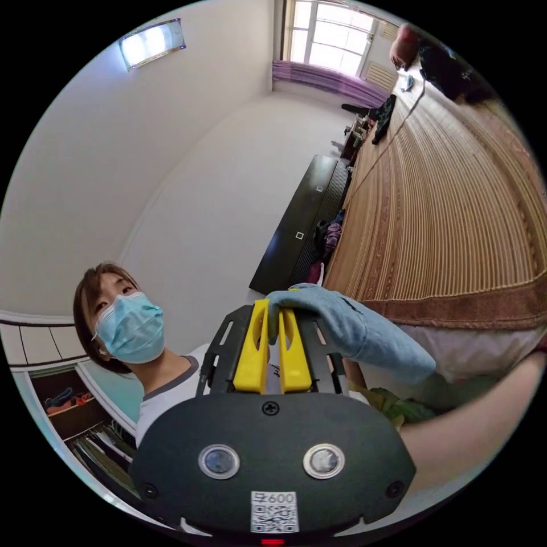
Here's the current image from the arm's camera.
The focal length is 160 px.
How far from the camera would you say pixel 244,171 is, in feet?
5.7 ft.
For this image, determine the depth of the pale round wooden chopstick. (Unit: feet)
Not in the image.
